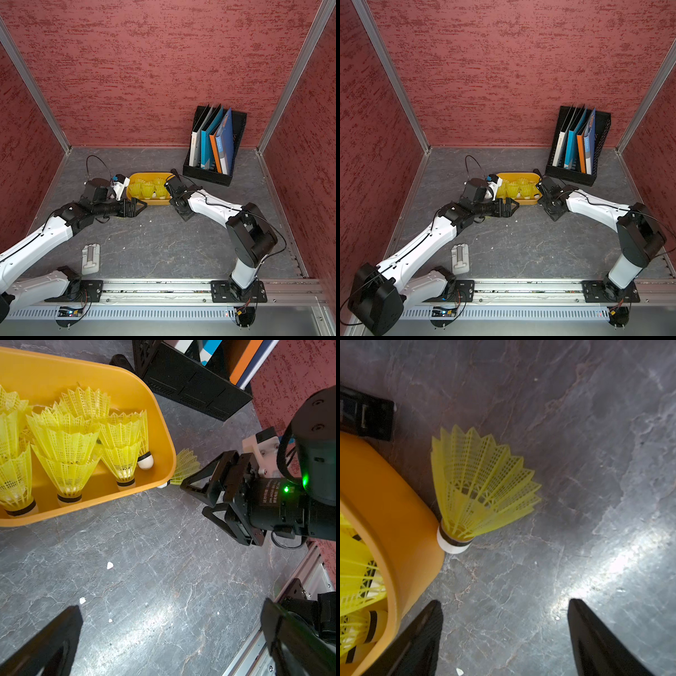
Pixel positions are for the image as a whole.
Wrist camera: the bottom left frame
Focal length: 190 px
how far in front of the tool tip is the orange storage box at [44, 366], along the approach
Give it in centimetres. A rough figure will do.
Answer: 19
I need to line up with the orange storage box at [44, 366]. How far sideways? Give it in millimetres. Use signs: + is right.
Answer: -142
